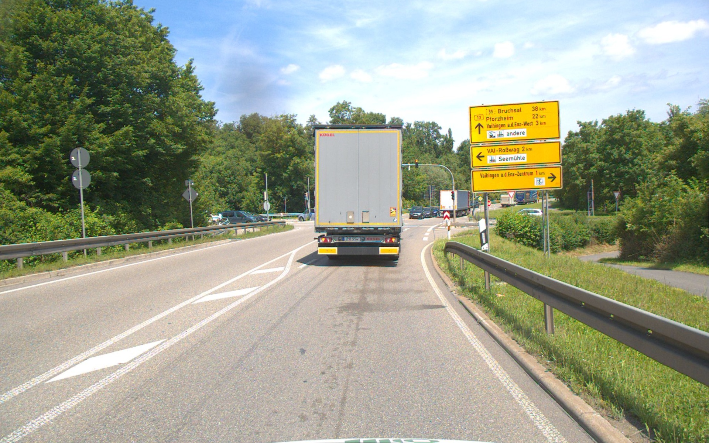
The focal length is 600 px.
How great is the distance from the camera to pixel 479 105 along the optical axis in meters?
20.7

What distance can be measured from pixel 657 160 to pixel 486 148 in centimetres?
1335

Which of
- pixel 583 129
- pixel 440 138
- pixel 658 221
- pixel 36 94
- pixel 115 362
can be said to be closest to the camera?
pixel 115 362

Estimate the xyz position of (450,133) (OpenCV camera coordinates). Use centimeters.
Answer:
(314, -278, 2071)

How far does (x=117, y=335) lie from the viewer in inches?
300

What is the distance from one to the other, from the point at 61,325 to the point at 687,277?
15199mm

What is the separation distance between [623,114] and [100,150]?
70544mm

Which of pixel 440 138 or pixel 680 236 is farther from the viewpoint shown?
pixel 680 236

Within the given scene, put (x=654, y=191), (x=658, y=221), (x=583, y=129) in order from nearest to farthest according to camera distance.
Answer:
(x=658, y=221) → (x=654, y=191) → (x=583, y=129)

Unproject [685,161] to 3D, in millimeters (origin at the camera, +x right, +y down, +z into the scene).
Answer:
(16014, -2647, 29392)

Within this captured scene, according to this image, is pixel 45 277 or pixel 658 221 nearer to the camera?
pixel 45 277

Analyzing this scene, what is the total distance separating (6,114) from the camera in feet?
64.8

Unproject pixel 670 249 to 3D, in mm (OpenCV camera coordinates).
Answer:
(13063, 1280, 25109)

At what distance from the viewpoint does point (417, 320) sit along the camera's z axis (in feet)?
28.8

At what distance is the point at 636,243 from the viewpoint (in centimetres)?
3128

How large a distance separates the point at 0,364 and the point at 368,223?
1172cm

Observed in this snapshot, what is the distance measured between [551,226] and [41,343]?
36127 mm

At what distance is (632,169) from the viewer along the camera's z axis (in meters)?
74.6

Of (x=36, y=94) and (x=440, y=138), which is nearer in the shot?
(x=440, y=138)

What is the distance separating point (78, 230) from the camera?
2132cm

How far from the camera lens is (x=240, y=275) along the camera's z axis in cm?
1473

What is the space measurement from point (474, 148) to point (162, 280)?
37.7ft

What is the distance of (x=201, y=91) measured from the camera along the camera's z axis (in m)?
30.4
